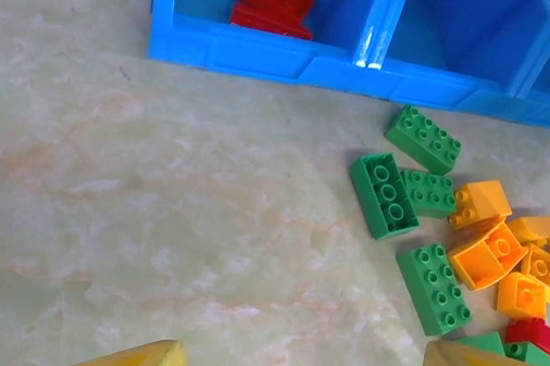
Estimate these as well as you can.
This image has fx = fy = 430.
TCP advance needed to reach the square green lego @ (442,310) (cm): 17
the red lego @ (534,331) sideways distance from gripper (cm): right by 18
L/R of the square green lego @ (442,310) w.r.t. gripper: right
